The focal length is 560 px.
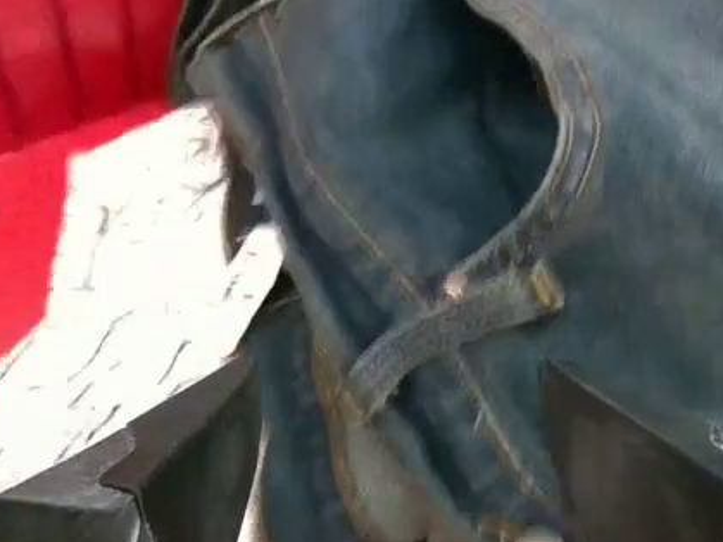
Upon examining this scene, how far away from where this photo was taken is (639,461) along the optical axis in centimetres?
7.4

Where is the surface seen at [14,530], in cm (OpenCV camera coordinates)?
(-2.5, 1.9, 3.9)

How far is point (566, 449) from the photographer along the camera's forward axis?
93 mm

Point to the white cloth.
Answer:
(102,332)

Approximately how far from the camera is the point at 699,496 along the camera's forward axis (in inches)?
2.50

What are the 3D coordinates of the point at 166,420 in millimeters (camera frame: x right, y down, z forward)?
(-27, 21, 75)

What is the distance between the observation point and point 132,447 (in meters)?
0.067

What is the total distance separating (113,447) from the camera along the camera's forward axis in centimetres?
6.7

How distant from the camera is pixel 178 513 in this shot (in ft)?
0.217

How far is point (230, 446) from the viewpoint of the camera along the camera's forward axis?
0.277 feet

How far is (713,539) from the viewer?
62 millimetres
